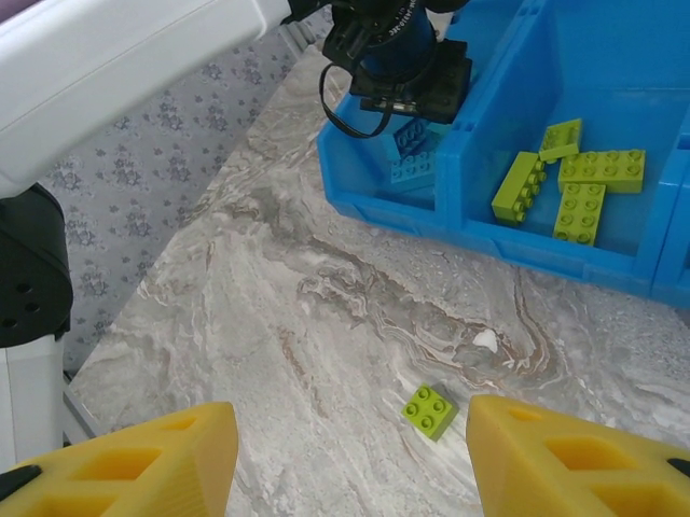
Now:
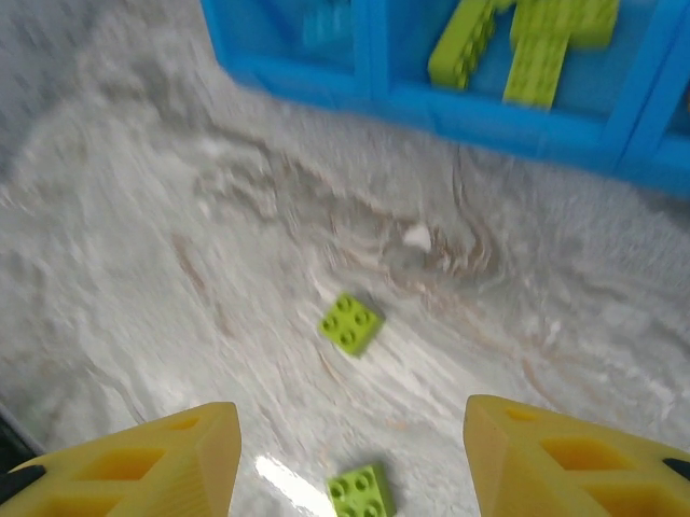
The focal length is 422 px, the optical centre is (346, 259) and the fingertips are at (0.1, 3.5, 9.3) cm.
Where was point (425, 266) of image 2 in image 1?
[492, 364]
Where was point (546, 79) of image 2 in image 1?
[588, 217]
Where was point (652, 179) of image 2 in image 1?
[682, 301]
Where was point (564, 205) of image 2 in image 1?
[612, 318]
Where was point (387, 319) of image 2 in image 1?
[460, 408]
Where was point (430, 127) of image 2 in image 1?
[495, 252]
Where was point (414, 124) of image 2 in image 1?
[481, 249]
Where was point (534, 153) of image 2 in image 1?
[581, 275]
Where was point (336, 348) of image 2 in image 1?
[416, 432]
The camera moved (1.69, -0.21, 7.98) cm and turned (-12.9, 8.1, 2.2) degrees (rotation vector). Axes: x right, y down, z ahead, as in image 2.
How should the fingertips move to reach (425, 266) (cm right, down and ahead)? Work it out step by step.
Match in image 1: (492, 364)
Lens distortion: small
Corrected for the turn = (492, 364) rotated by (12.9, -8.1, -2.2) degrees = (427, 261)
Parallax in y = 261 - 266 = -5 px, too small to triangulate
Estimated depth ≈ 29.1 cm
Right of the camera = (x - centre x) * depth / focal length = (425 - 346) * 29.1 / 422 = 5.4 cm
Down from the camera = (y - centre y) * depth / focal length = (266 - 259) * 29.1 / 422 = 0.5 cm
From the fingertips = (right, down, depth) - fingertips = (5.4, 0.5, 29.1) - (0.1, 3.5, 9.3) = (5.3, -3.0, 19.8) cm
If I closed now, would that point be between the fingertips? no
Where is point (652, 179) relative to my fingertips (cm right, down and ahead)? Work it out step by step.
Match in image 1: (682, 301)
Lens distortion: small
Corrected for the turn = (682, 301) rotated by (12.9, -8.1, -2.2) degrees = (595, 195)
Parallax in x = 595 - 652 = -57 px
Pixels from centre = 595 - 346 = 249 px
Depth = (focal length * move right - pixels from centre * move ahead) / parallax = (422 * 1.69 - 249 * 7.98) / (-57) = (713.18 - 1987.02) / (-57) = -1273.84 / (-57) = 22.3 cm
Right of the camera ≈ 16.4 cm
Down from the camera ≈ -4.3 cm
From the fingertips = (right, down, depth) - fingertips = (16.4, -4.3, 22.3) - (0.1, 3.5, 9.3) = (16.3, -7.8, 13.0) cm
If I closed now, would that point be between the fingertips? no
